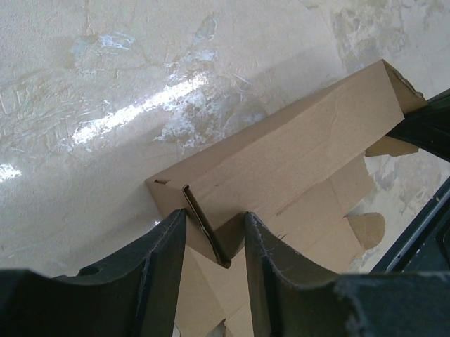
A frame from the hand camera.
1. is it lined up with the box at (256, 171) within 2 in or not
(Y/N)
Y
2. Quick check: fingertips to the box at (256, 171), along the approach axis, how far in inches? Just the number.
0.7
